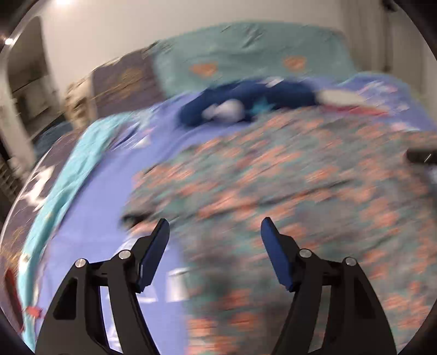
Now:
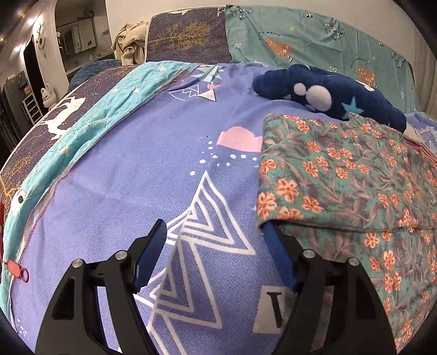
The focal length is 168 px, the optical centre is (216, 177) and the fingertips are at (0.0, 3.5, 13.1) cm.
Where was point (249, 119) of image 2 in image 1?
[167, 154]
